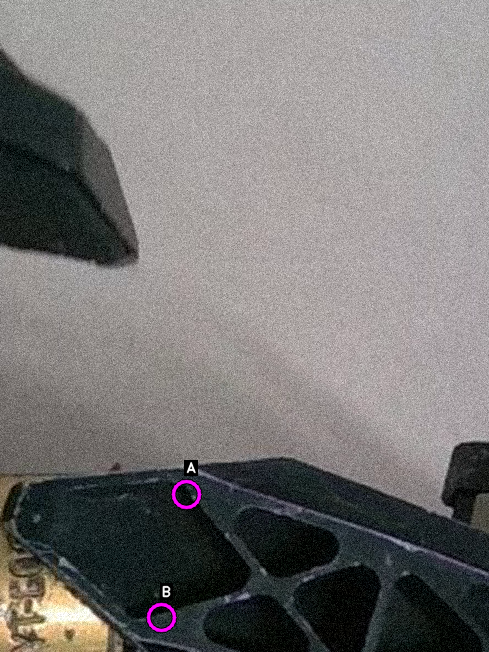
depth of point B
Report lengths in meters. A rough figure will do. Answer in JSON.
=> {"result_m": 0.08}
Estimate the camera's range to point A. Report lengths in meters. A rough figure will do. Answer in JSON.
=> {"result_m": 0.09}
